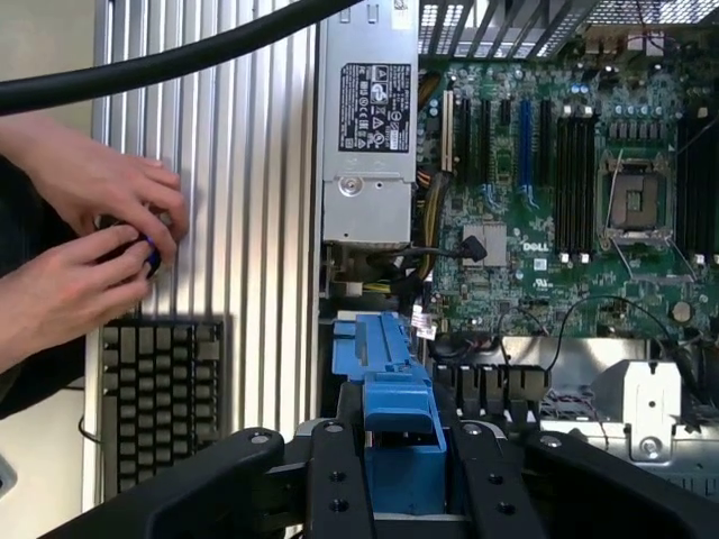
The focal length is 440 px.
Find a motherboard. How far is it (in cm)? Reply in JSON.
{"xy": [585, 165], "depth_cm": 45.5}
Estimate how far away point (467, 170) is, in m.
0.454
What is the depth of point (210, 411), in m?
0.455
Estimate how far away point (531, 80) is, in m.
0.460
